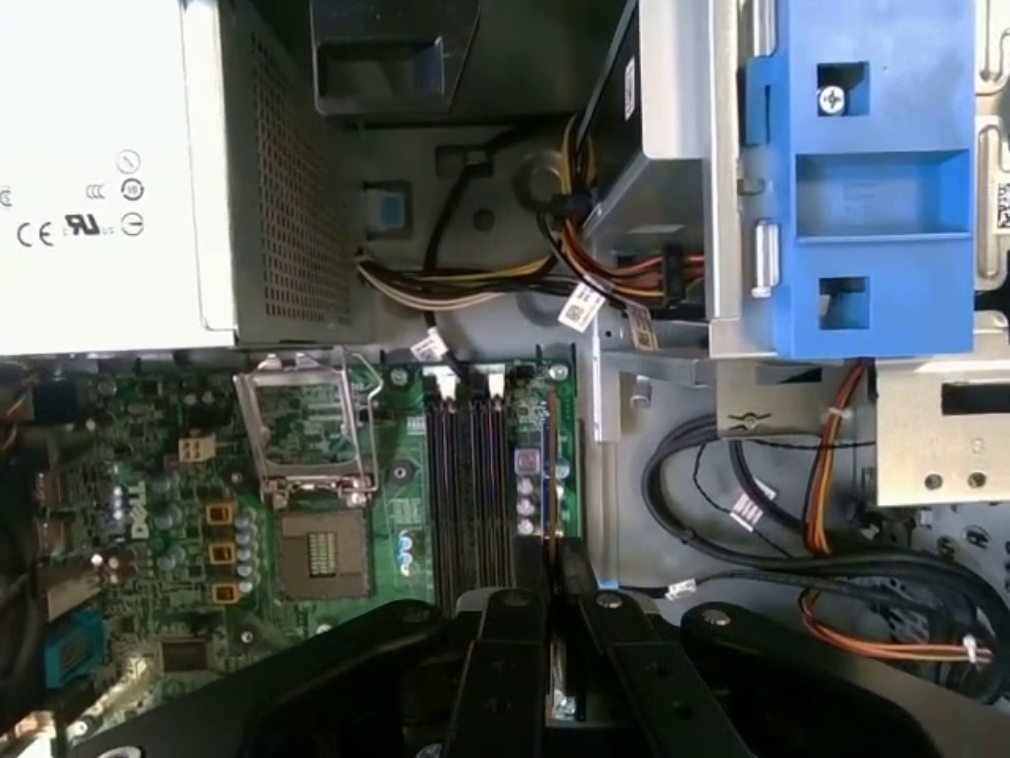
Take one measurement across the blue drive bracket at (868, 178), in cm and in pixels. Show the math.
Physical size ≈ 4.2 cm
Edge pixels: (763, 180), (973, 178)
Apparent size = √((973 - 763)² + (180 - 178)²) = 210 px
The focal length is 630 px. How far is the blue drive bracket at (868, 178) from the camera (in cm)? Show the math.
Distance = focal length × physical size / apparent size = 630 × 4.2 / 210 = 12.6 cm
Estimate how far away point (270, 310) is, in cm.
16.1
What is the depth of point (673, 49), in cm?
13.5
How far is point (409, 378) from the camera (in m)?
0.284
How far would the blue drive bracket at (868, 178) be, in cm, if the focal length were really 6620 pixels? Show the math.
Distance = focal length × physical size / apparent size = 6620 × 4.2 / 210 = 132.4 cm
